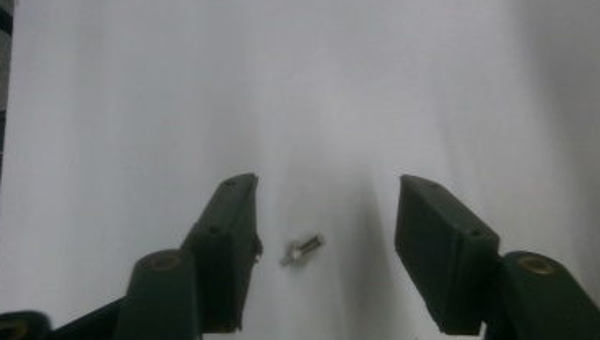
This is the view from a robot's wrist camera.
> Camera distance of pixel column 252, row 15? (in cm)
14.5 cm
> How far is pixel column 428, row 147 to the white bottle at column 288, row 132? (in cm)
no white bottle in this image
